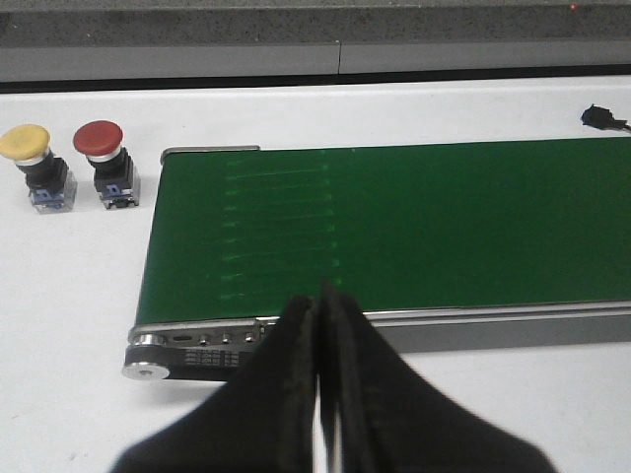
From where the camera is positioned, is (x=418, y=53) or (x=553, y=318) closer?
(x=553, y=318)

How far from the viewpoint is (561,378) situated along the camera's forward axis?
357 mm

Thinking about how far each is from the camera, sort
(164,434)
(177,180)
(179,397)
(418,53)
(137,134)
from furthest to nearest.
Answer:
(418,53) → (137,134) → (177,180) → (179,397) → (164,434)

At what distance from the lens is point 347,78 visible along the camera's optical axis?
567 millimetres

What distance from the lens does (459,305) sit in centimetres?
31.6

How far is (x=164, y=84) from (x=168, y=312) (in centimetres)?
33.4

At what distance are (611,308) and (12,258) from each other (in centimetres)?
46.0

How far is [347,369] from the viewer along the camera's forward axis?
82 mm

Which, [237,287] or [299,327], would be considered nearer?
[299,327]

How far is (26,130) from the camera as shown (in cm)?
39.6

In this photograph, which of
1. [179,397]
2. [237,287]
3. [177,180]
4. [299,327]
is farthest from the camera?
[177,180]

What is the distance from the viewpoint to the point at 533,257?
339mm

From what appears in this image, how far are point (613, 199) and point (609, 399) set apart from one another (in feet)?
0.48

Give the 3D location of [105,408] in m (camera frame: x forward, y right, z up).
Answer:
(0.339, -0.147, -0.135)

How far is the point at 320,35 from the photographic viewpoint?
1.659 feet

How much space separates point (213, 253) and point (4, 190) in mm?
255

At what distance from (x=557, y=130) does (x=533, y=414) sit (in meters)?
0.31

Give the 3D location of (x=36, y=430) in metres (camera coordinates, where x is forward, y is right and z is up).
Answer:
(0.329, -0.189, -0.146)

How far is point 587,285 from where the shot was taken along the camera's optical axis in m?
0.33

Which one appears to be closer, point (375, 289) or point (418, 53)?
point (375, 289)

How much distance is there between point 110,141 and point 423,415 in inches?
15.06

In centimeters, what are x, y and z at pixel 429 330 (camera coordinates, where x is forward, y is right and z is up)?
(33.7, 7.8, -8.1)

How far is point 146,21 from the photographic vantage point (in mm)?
482
